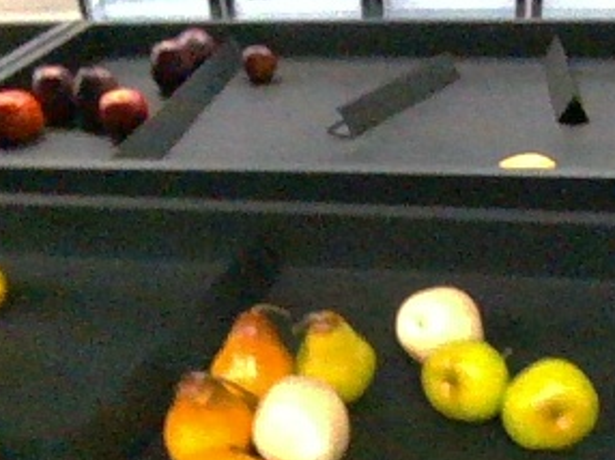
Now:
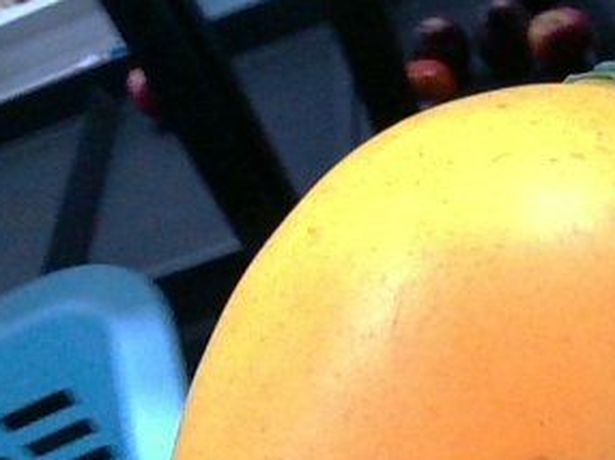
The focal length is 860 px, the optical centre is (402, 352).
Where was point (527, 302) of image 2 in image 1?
out of view
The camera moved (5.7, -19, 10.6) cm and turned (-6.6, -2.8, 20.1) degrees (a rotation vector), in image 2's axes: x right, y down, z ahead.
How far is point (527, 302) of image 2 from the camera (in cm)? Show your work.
Same point in image 1: out of view, so can't triangulate
Depth ≈ 6.4 cm
